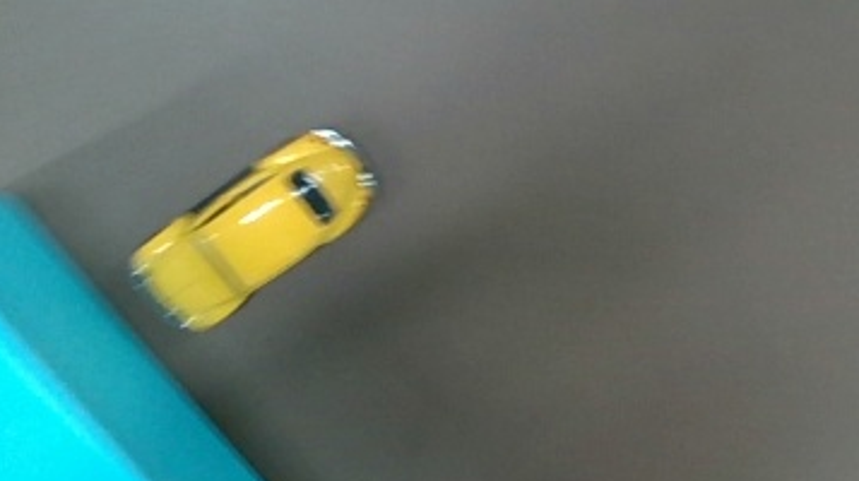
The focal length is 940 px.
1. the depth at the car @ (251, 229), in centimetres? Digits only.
35.8
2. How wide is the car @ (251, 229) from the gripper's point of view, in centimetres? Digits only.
4.0
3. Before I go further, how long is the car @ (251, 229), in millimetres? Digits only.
99
